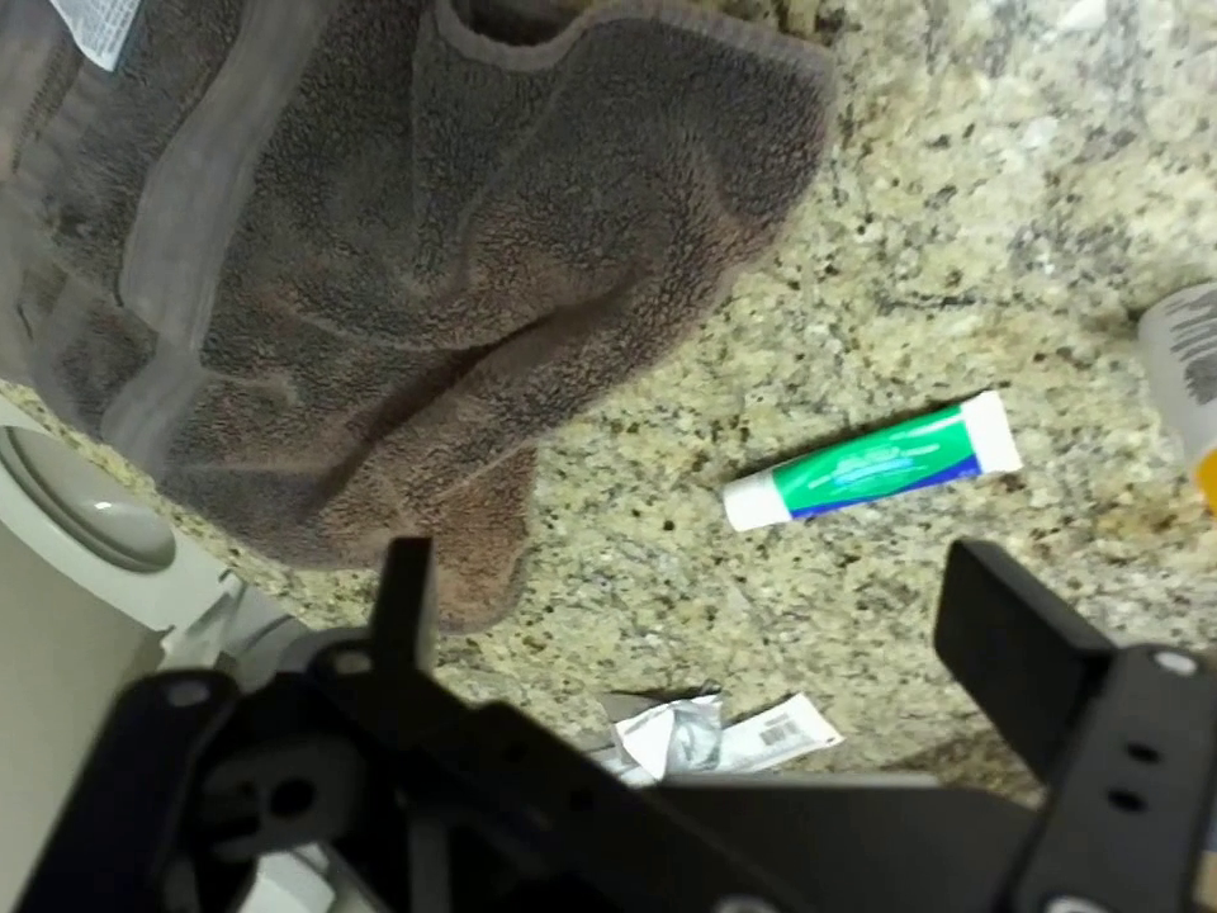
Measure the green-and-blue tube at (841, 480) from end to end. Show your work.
Real size ≈ 12.0 cm
Endpoints: (727, 517), (1010, 427)
Size in pixels = √((1010 − 727)² + (517 − 427)²) = 297 px
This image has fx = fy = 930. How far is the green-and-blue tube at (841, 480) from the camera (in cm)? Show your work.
Depth = focal length × real size / size in pixels = 930 × 12.0 / 297 = 37.6 cm
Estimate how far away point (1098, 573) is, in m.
0.41
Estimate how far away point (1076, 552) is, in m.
0.41
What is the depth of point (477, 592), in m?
0.45
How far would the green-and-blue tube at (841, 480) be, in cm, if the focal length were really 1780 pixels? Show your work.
Depth = focal length × real size / size in pixels = 1780 × 12.0 / 297 = 71.9 cm
